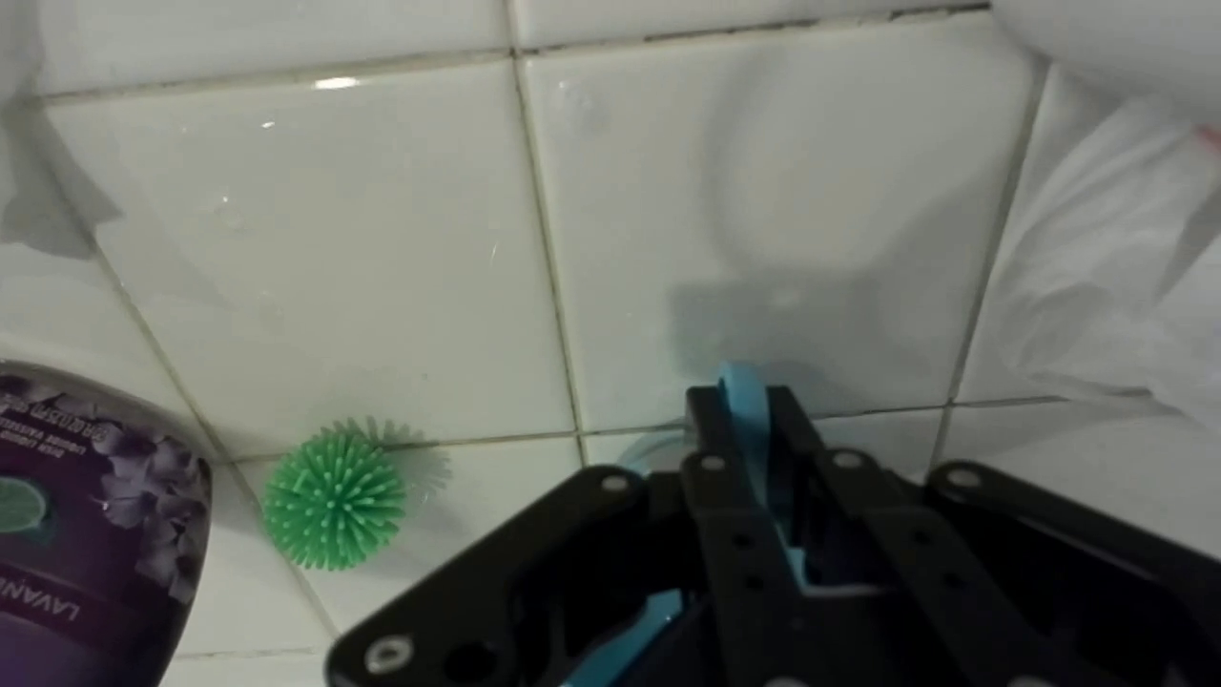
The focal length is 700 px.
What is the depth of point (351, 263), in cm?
17.4
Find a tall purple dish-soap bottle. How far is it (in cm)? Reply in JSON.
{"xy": [103, 470], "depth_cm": 18.4}
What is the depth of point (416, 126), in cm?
15.3
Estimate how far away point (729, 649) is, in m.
0.075
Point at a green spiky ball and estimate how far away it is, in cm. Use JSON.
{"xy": [332, 504], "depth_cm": 18.7}
